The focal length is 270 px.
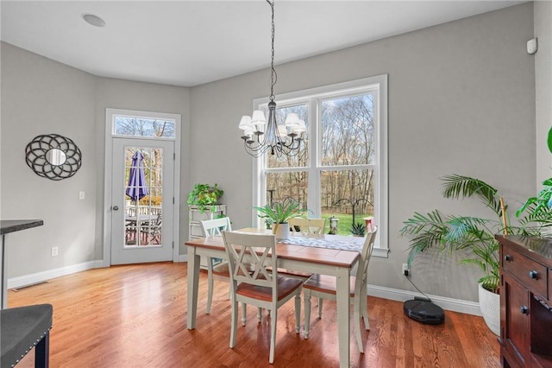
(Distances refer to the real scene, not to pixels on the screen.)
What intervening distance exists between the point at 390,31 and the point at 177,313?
12.3 feet

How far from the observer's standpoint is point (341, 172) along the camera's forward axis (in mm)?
3434

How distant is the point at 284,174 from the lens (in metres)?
3.84

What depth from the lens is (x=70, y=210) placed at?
3904mm

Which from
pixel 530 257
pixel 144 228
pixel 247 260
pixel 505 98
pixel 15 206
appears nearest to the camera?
pixel 530 257

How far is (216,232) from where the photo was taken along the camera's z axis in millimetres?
3221

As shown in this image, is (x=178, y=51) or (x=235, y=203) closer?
(x=178, y=51)

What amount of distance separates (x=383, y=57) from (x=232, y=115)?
226 cm

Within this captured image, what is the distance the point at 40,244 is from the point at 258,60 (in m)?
3.85

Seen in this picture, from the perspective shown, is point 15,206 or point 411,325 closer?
point 411,325

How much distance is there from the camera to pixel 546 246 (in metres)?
1.41

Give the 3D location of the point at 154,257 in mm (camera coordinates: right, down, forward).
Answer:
(-2012, 1225, 4457)

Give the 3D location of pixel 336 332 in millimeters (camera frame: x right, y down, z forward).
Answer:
(528, 1284, 2330)

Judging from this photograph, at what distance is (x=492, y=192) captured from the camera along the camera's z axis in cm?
254

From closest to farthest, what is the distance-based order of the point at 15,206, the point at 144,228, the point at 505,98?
the point at 505,98, the point at 15,206, the point at 144,228

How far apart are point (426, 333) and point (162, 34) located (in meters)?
4.05

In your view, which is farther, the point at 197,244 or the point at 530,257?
the point at 197,244

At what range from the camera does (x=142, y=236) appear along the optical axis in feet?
14.4

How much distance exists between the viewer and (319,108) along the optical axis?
11.7ft

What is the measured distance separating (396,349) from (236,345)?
1.24 meters

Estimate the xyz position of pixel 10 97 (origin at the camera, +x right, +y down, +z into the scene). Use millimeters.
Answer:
(-3288, -1075, 3328)

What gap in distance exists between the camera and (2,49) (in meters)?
3.25

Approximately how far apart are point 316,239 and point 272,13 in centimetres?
225
